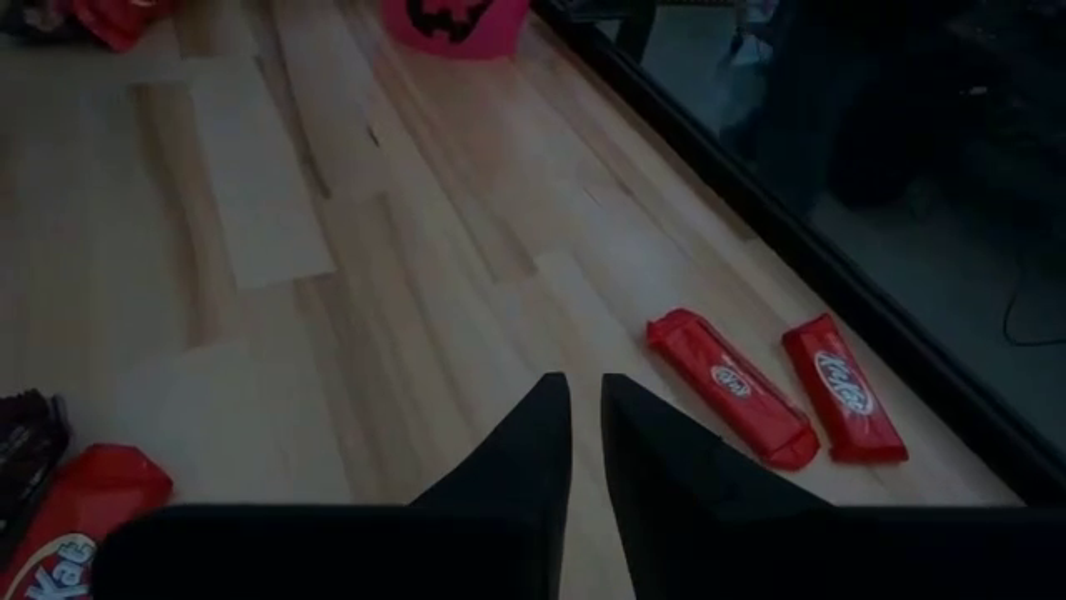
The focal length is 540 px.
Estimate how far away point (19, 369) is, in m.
0.194
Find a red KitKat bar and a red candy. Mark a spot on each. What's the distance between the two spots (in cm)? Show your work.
Red KitKat bar: pixel (853, 415), depth ≈ 24.9 cm
Red candy: pixel (768, 422), depth ≈ 23.8 cm
Offset in the image plane ≈ 4.5 cm
Depth offset = 24.9 - 23.8 = 1.1 cm
Total distance = √(offset in the image plane² + depth offset²) = √(4.5² + 1.1²) = 4.6 cm
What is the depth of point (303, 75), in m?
0.358
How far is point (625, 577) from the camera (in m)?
0.191
